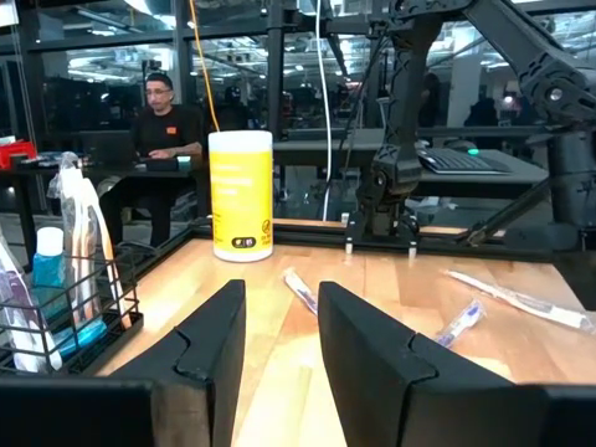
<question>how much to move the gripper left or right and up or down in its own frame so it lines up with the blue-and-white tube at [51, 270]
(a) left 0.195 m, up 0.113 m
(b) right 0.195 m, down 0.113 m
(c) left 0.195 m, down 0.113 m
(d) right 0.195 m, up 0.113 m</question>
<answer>c</answer>
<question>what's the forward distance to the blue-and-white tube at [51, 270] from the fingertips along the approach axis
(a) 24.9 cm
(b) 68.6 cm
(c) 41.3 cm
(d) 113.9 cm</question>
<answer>a</answer>
